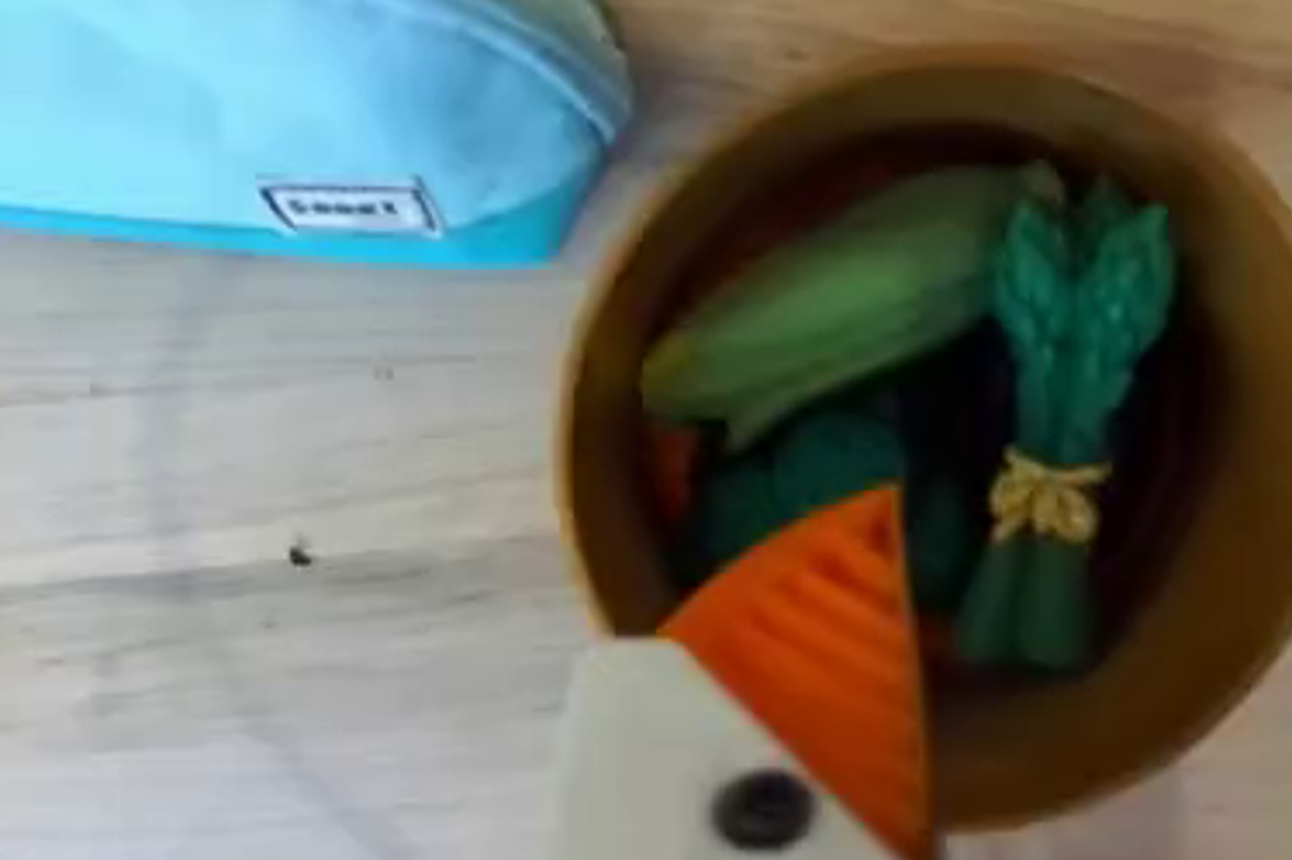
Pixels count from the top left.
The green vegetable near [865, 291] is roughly 1.3 in across.
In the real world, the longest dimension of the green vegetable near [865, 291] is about 3.3 in.
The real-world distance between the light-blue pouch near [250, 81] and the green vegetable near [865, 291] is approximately 4.8 in.
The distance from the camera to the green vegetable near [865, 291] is 9.7 in.
